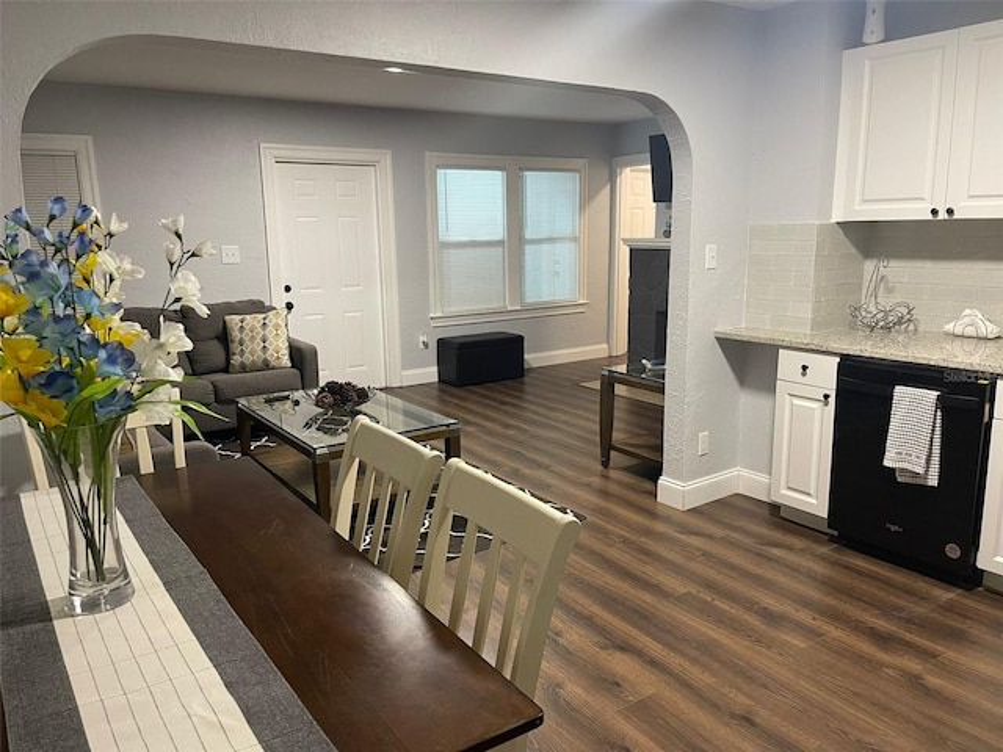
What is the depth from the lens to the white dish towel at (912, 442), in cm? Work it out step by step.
Edge pixels: (921, 388), (909, 483)
True span across the view ≈ 37.5 cm
Span in the image = √((921 − 909)² + (483 − 388)²) = 96 px
Focal length ≈ 750 px
Distance from the camera = focal length × true span / span in the image = 750 × 37.5 / 96 = 293.0 cm
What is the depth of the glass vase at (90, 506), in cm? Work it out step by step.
Edge pixels: (78, 427), (95, 614)
True span across the view ≈ 31.1 cm
Span in the image = √((95 − 78)² + (614 − 427)²) = 188 px
Distance from the camera = focal length × true span / span in the image = 750 × 31.1 / 188 = 124.1 cm
